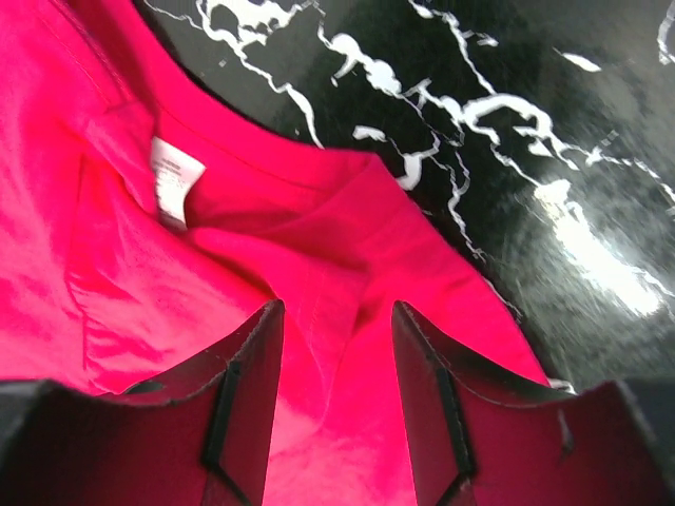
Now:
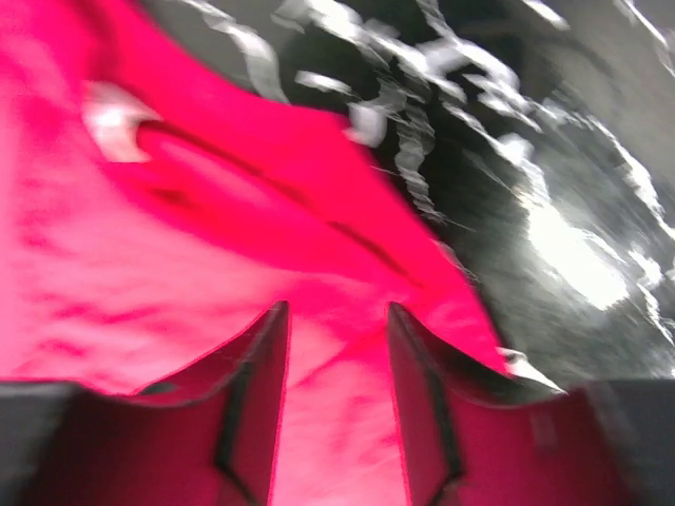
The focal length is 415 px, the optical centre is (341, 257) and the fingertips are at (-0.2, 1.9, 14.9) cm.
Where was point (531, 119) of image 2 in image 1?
[573, 163]
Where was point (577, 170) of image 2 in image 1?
[620, 208]
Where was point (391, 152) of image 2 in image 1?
[428, 193]
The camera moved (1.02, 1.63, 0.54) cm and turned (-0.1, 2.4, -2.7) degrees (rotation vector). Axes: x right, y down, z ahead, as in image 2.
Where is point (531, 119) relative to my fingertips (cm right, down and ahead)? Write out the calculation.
In image 1: (573, 163)
Lens distortion: small
Corrected for the turn = (573, 163) rotated by (0.1, -2.4, 2.7) degrees = (555, 175)
Shift in y = 175 - 119 = 56 px
Pixels from centre = 175 - 257 = -82 px
Depth = (focal length * move down - pixels from centre * move ahead) / shift = (415 * 1.63 - (-82) * 0.54) / 56 = (676.45 - (-44.28)) / 56 = 720.73 / 56 = 12.9 cm
Right of the camera = (x - centre x) * depth / focal length = (531 - 341) * 12.9 / 415 = 5.9 cm
Down from the camera = (y - centre y) * depth / focal length = (119 - 257) * 12.9 / 415 = -4.3 cm
From the fingertips = (right, down, depth) - fingertips = (5.9, -4.3, 12.9) - (-0.2, 1.9, 14.9) = (6.1, -6.2, -2.0) cm
Between the fingers? no
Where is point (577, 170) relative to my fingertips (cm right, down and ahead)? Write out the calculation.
In image 1: (620, 208)
Lens distortion: small
Corrected for the turn = (620, 208) rotated by (0.1, -2.4, 2.7) degrees = (597, 221)
Shift in y = 221 - 170 = 51 px
Pixels from centre = 221 - 257 = -36 px
Depth = (focal length * move down - pixels from centre * move ahead) / shift = (415 * 1.63 - (-36) * 0.54) / 51 = (676.45 - (-19.44)) / 51 = 695.89 / 51 = 13.6 cm
Right of the camera = (x - centre x) * depth / focal length = (577 - 341) * 13.6 / 415 = 7.7 cm
Down from the camera = (y - centre y) * depth / focal length = (170 - 257) * 13.6 / 415 = -2.9 cm
From the fingertips = (right, down, depth) - fingertips = (7.7, -2.9, 13.6) - (-0.2, 1.9, 14.9) = (7.9, -4.8, -1.3) cm
Between the fingers? no
